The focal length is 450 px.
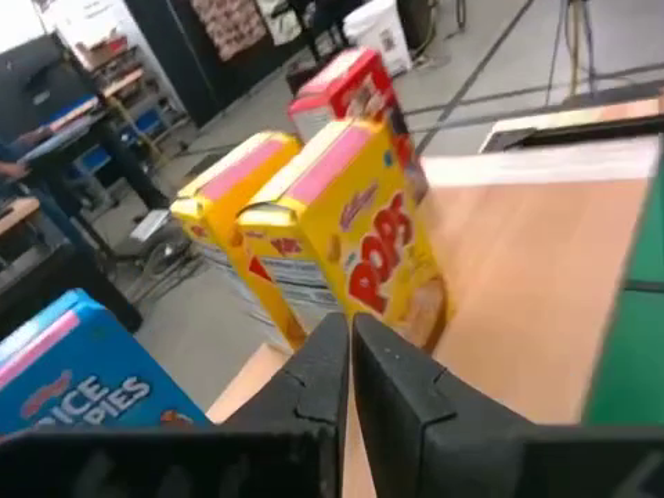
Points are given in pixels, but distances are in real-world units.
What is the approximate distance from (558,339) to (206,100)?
5.356 m

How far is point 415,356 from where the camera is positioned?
0.080 m

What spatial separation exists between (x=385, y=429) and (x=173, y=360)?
212.7 centimetres

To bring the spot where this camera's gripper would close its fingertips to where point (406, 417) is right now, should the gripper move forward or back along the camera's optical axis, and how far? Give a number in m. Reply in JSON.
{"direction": "back", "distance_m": 0.045}

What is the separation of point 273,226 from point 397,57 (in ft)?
12.958

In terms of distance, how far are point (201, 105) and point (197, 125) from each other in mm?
221

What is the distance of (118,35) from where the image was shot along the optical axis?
455.2 cm

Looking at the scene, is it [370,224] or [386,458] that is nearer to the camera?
[386,458]

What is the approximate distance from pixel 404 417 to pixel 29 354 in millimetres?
168

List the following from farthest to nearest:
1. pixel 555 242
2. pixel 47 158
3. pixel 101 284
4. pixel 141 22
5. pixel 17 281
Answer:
pixel 141 22 > pixel 47 158 > pixel 101 284 > pixel 17 281 > pixel 555 242

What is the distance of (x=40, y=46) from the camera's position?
270.0 cm

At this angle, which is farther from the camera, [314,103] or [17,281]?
[17,281]

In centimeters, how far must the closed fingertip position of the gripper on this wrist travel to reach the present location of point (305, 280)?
8.6

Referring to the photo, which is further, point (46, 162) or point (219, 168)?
point (46, 162)

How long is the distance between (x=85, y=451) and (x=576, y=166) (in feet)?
1.168

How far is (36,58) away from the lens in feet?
8.848

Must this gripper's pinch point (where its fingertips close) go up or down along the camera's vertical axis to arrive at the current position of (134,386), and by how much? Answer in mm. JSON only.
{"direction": "down", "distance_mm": 44}

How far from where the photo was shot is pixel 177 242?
304.1 cm

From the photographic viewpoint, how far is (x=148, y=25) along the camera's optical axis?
4469 millimetres

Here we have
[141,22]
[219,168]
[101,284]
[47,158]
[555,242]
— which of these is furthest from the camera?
[141,22]

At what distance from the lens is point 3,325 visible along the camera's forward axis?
195.9 centimetres

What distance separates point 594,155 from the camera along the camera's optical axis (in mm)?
326

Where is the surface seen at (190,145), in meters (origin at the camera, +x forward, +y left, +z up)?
(4.765, 1.537, 1.113)

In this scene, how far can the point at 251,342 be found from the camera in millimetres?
1880

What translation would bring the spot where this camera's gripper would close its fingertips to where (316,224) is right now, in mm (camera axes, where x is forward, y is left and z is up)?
(65, 11, 29)

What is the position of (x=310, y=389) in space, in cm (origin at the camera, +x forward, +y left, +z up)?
(6.7, 0.3, -2.1)

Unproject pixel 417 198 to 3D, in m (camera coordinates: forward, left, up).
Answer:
(0.374, -0.069, 0.042)
